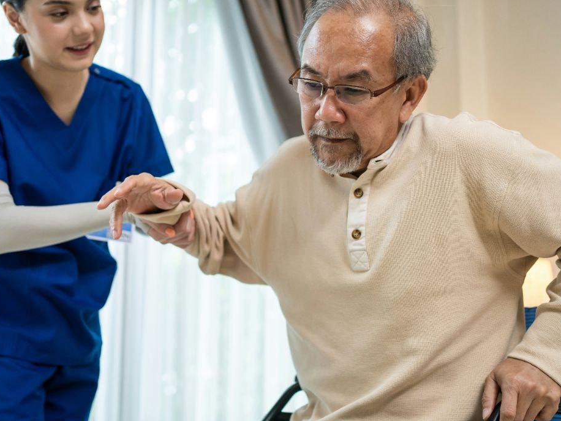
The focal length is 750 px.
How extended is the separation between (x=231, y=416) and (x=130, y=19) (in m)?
1.54

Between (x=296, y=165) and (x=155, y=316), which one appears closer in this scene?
(x=296, y=165)

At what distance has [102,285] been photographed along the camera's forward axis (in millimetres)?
1738

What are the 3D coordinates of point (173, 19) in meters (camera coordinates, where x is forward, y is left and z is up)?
(2.83, 0.41, 0.73)

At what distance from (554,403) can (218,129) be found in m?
1.91

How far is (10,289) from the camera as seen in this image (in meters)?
1.62

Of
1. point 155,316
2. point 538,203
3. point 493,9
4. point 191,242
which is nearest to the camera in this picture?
point 538,203

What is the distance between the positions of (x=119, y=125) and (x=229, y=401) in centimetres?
143

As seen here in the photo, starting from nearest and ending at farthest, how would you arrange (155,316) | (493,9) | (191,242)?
1. (191,242)
2. (155,316)
3. (493,9)

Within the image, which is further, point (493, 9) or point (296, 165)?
point (493, 9)

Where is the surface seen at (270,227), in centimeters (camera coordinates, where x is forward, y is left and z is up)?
(160, 2, -4)

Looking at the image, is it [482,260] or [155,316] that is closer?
[482,260]

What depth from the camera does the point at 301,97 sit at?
147 centimetres

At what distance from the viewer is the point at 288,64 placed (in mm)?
2929

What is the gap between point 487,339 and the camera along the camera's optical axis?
1.39 metres

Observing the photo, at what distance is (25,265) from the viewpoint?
1.64m

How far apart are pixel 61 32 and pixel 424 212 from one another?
89cm

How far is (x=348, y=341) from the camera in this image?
143 cm

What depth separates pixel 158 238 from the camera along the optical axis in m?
1.54

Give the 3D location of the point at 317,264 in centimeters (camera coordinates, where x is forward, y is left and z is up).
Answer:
(149, -7, -11)

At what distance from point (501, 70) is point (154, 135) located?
2.11 m

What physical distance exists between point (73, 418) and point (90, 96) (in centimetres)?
76

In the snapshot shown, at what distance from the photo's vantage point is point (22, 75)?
5.68 ft
